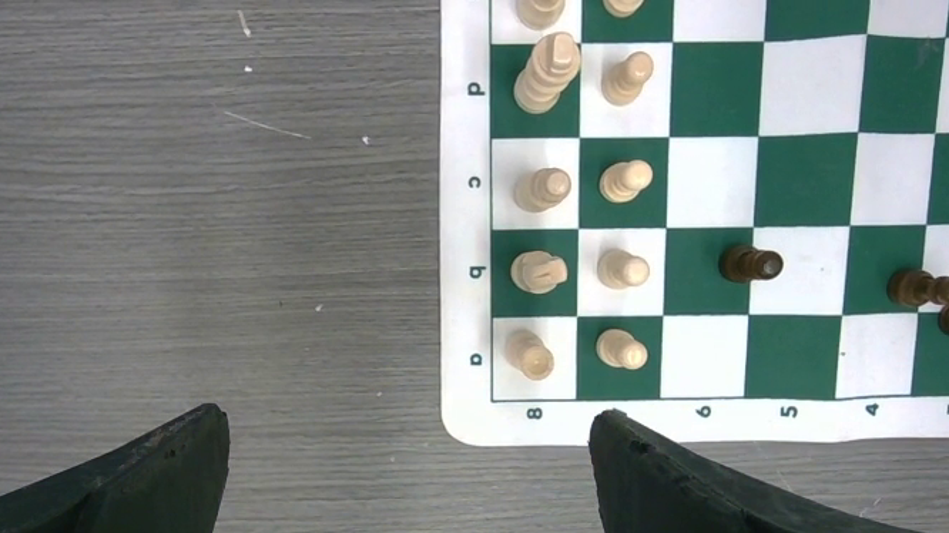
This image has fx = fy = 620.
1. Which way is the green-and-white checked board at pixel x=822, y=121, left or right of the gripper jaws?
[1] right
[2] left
[1] right
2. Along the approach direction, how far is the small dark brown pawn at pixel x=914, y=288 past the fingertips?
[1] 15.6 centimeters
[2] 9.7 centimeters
[2] 9.7 centimeters
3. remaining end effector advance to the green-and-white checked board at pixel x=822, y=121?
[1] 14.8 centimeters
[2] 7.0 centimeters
[1] 14.8 centimeters
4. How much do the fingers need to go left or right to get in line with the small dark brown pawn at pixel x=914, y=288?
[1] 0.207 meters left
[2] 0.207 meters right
[2] 0.207 meters right
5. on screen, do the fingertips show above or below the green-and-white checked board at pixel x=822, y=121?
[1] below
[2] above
[1] below
